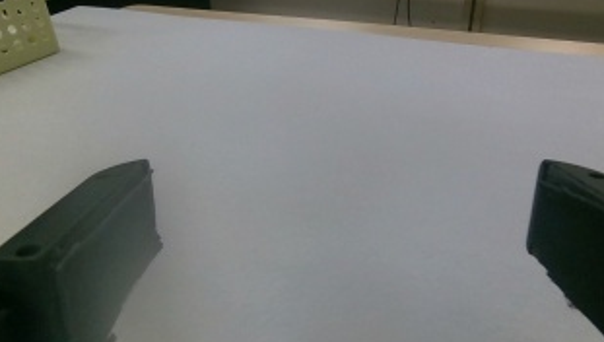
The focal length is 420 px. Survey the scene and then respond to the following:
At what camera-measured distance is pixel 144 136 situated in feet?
0.977

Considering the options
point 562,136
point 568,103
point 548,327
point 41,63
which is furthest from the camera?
point 41,63

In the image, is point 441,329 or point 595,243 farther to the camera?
point 441,329

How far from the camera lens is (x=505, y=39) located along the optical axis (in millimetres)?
453

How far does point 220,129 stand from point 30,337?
24.5 centimetres

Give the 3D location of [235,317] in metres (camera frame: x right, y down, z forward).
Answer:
(-0.027, 0.059, 0.174)

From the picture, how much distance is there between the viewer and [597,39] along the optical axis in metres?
1.230

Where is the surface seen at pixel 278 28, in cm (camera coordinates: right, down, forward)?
(-2.7, -16.4, 47.7)

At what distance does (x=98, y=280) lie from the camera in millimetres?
70

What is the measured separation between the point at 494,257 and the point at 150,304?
15.2 centimetres

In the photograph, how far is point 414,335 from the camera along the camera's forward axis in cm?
16.3

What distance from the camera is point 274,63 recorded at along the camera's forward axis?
1.297 feet

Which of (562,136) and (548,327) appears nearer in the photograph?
(548,327)

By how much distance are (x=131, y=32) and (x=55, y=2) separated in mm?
713

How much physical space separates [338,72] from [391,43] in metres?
0.085

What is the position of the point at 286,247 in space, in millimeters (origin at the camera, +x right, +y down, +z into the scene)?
(-7, 36, 204)

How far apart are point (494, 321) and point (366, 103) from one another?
0.189 metres

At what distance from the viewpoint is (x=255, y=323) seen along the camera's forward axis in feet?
0.563

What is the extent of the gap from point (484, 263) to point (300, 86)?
0.213 meters

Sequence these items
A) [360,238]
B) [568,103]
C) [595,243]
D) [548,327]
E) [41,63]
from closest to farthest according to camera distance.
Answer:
[595,243] < [548,327] < [360,238] < [568,103] < [41,63]

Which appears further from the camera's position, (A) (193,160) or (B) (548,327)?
(A) (193,160)

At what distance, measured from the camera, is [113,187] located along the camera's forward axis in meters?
0.077

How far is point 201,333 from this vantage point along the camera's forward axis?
16.9 centimetres
